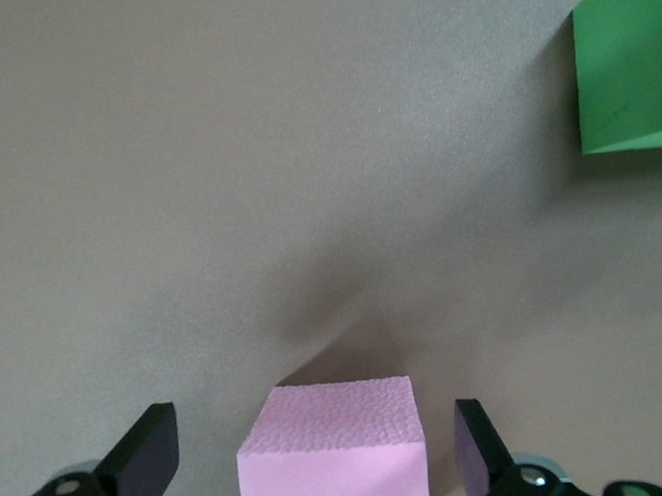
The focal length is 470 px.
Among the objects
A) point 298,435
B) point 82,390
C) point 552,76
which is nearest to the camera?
point 298,435

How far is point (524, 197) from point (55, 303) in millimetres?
211

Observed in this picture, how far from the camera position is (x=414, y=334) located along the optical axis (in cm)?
20.3

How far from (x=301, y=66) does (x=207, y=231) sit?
0.266 ft

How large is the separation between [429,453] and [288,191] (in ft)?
0.43

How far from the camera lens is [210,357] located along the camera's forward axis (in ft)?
0.69

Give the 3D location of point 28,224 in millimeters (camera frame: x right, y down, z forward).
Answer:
(-135, -11, 214)

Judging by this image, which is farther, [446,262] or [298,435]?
[446,262]

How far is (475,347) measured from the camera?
0.20 metres

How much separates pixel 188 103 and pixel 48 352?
5.10 inches

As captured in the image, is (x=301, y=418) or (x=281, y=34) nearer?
(x=301, y=418)

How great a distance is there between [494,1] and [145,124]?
0.16 m

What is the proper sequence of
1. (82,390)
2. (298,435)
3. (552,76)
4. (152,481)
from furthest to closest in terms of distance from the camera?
(82,390), (552,76), (298,435), (152,481)

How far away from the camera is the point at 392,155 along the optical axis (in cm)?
19.7

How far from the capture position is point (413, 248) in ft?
0.66

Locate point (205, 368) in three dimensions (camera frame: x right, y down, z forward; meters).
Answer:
(-0.055, 0.053, 0.212)

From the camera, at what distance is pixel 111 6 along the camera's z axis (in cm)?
20.3

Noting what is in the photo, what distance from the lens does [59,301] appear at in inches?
8.50

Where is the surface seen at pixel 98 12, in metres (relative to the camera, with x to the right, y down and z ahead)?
(-0.100, -0.102, 0.204)

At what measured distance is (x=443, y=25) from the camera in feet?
0.63

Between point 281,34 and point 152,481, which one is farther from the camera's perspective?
point 281,34

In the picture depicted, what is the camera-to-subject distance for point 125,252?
211 millimetres

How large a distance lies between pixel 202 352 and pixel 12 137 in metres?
0.13
